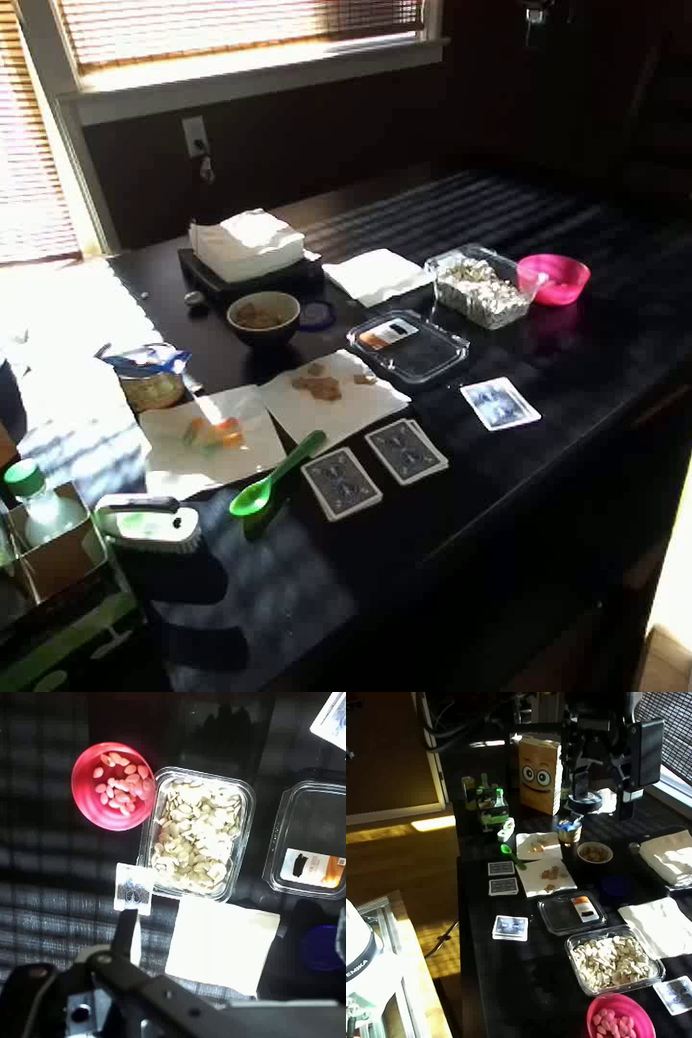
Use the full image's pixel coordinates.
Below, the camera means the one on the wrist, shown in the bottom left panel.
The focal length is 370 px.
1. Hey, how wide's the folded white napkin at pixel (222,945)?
0.168 m
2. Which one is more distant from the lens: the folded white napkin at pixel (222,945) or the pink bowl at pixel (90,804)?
the folded white napkin
